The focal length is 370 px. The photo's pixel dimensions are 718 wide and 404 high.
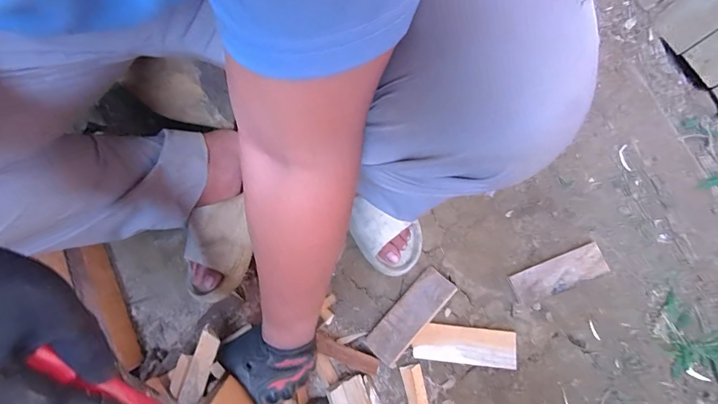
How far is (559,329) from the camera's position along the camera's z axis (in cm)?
65.7

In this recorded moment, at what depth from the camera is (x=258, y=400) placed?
1.451ft

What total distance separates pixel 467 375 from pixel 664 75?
743mm

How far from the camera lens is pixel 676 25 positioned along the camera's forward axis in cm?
70.0

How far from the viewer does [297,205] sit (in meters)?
0.257

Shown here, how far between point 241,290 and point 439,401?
1.302 feet

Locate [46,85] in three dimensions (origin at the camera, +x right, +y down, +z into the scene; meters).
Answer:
(-0.323, -0.120, 0.378)

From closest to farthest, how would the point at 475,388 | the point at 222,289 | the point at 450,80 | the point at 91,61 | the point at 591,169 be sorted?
the point at 450,80, the point at 91,61, the point at 222,289, the point at 475,388, the point at 591,169

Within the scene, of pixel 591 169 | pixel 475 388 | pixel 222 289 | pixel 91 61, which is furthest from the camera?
pixel 591 169

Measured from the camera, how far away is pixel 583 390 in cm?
64.0

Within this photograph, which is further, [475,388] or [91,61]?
[475,388]

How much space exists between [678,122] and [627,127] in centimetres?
11.7

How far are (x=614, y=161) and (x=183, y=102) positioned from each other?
795 mm

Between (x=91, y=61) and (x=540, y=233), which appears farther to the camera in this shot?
(x=540, y=233)

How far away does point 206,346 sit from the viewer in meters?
0.567

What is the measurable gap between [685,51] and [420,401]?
32.86 inches

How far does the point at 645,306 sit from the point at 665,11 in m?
0.571

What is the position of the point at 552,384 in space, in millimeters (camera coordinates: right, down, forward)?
(339, 320, 643)

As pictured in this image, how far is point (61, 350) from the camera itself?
250 mm

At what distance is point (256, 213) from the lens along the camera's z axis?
11.69 inches

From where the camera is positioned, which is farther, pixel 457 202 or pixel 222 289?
pixel 457 202

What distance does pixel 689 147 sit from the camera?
2.376 ft

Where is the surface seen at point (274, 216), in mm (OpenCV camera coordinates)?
(-64, 11, 278)
